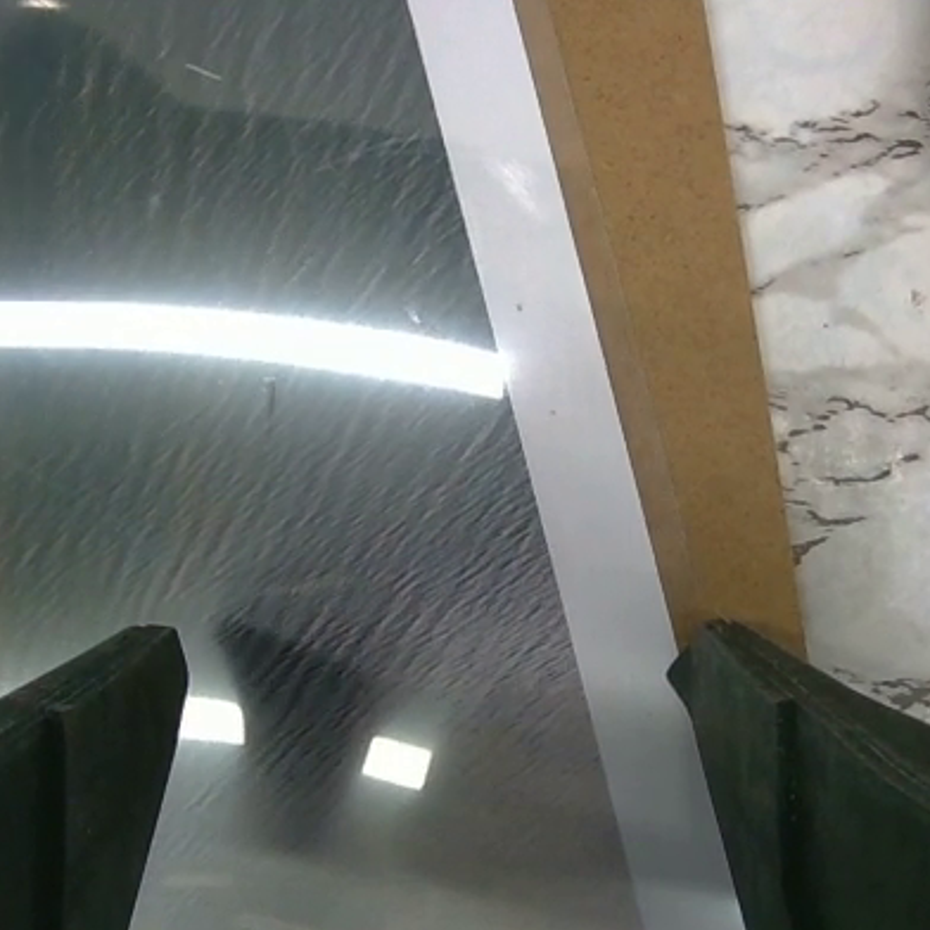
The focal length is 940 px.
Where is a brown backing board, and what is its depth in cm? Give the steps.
Location: (615, 20)
Edges: (595, 314), (745, 276)
Apparent size = √((745 − 595)² + (314 − 276)²) = 155 px
Actual size ≈ 2.4 cm
Distance = focal length × actual size / apparent size = 940 × 2.4 / 155 = 14.6 cm
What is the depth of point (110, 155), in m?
0.161
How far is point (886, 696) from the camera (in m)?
0.151
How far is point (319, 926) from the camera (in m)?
0.168
